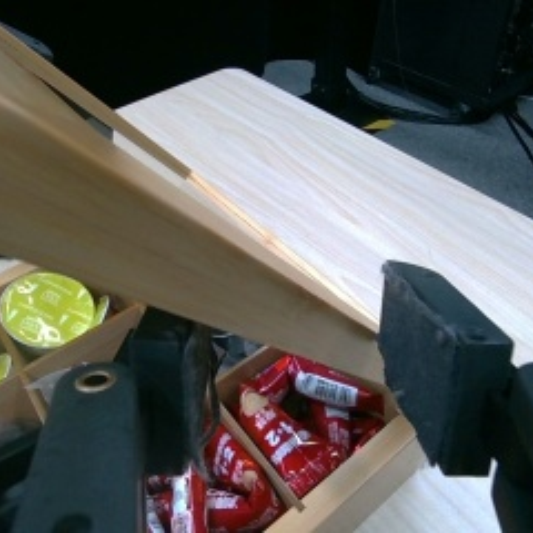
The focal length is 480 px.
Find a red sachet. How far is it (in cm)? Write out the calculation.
Position in the image: (303, 456)
Opposite edges: (240, 396), (323, 479)
Apparent size = √((323 − 240)² + (479 − 396)²) = 117 px
True size ≈ 5.5 cm
Distance = focal length × true size ÷ apparent size = 480 × 5.5 ÷ 117 = 22.6 cm
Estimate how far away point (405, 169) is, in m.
0.475
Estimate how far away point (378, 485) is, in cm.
23.0
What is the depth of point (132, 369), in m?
0.072
